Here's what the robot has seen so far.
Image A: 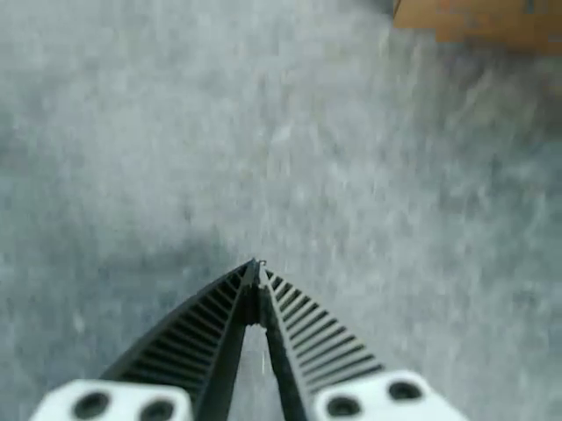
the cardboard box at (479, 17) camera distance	6 inches
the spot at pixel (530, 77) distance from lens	6 inches
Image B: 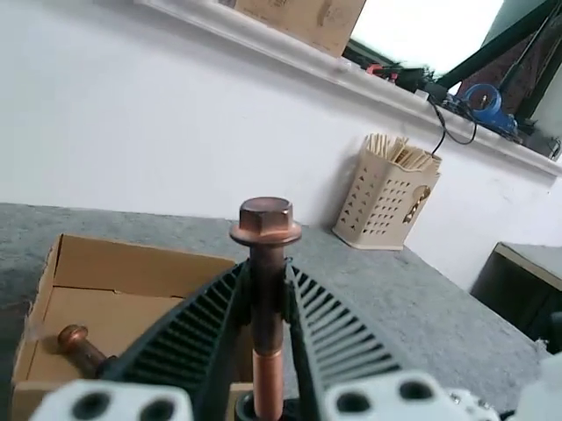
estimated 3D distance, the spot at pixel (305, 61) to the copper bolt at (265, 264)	17 inches
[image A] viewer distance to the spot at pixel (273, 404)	5 inches
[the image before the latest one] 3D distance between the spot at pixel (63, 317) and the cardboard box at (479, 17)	8 inches
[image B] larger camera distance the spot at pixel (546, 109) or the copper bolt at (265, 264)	the spot at pixel (546, 109)
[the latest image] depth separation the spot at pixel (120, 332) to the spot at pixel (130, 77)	4 inches
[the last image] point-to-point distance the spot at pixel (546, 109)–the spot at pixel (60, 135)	48 inches
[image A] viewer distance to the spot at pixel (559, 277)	6 inches
